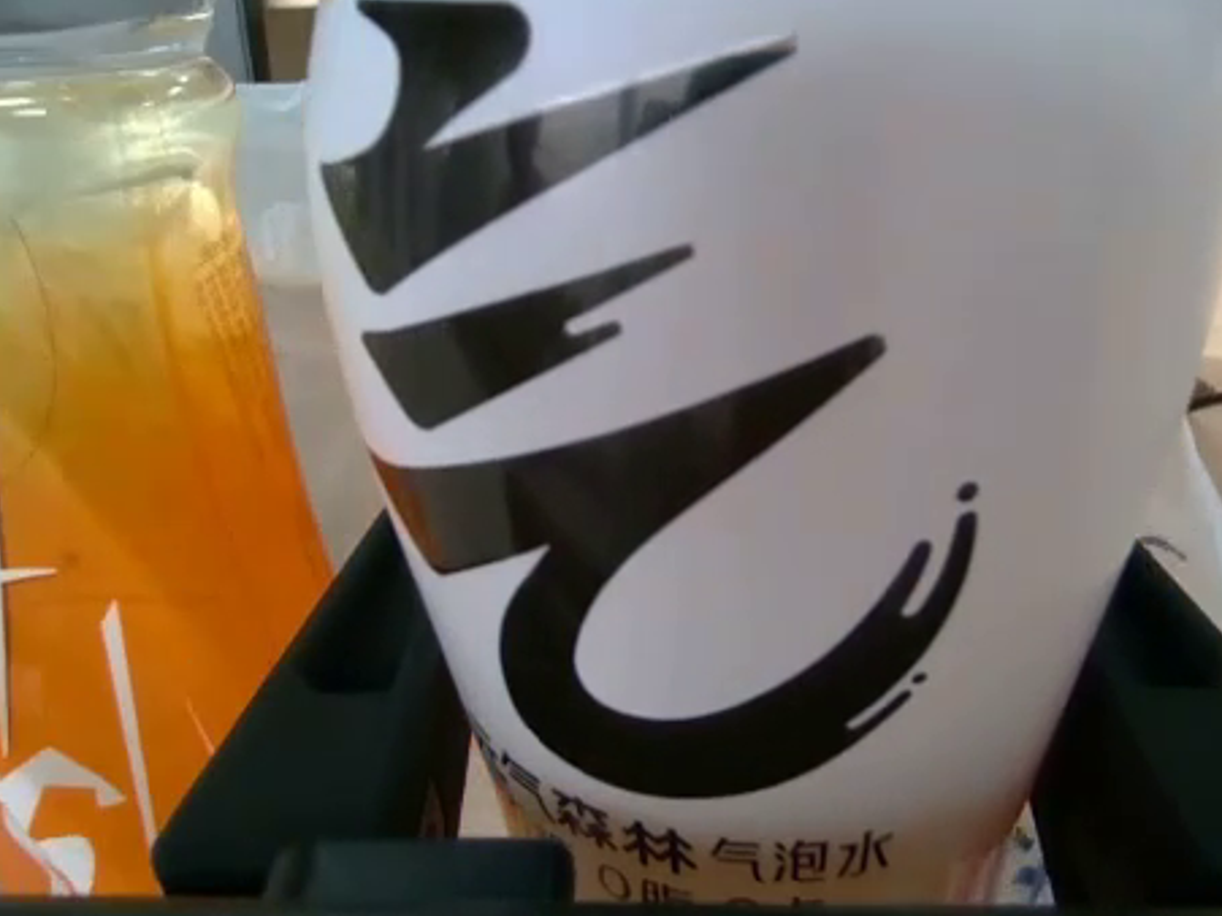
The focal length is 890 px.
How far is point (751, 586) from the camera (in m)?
0.062
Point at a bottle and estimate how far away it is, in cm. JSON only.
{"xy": [773, 226], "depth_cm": 5.0}
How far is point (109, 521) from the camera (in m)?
0.111
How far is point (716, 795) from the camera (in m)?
0.072
